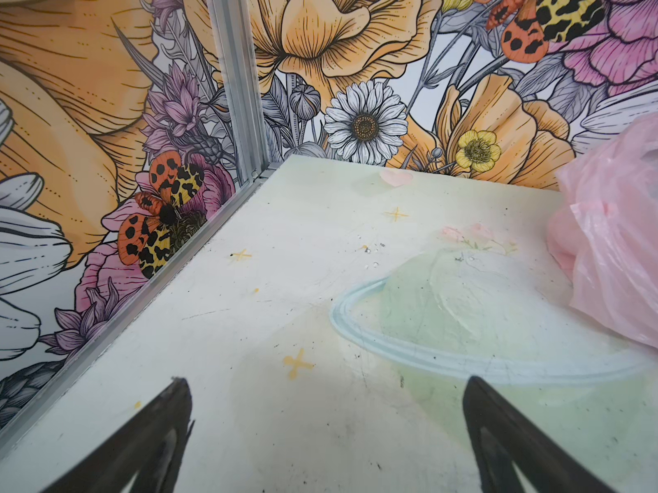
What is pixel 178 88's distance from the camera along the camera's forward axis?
0.329 m

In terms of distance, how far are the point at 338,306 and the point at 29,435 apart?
0.736 feet

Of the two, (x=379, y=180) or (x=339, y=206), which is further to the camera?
(x=379, y=180)

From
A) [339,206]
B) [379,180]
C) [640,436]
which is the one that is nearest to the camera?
[640,436]

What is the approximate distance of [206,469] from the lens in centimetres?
17.0

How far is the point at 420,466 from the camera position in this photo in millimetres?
170

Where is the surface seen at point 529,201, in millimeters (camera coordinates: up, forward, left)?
(59, 377, -274)

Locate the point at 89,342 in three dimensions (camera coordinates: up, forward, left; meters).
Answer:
(-0.090, 0.283, 0.242)

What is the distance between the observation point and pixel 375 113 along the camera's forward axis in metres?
0.411

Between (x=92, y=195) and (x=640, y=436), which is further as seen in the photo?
(x=92, y=195)

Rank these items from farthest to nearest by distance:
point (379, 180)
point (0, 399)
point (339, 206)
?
point (379, 180) > point (339, 206) > point (0, 399)

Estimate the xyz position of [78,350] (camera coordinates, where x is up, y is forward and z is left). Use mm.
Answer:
(-95, 276, 246)

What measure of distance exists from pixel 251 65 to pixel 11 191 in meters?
0.321

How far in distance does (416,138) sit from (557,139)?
0.179 metres

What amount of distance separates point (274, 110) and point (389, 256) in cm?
31.0

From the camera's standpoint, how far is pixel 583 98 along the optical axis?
1.083 feet

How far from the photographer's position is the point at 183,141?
353mm

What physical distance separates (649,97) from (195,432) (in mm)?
545

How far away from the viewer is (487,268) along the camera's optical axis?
28.6cm

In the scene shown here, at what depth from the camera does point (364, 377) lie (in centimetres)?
20.9

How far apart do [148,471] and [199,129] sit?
1.261 feet

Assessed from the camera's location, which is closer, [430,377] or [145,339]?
[430,377]

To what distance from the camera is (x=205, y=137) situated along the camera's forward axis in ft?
1.273
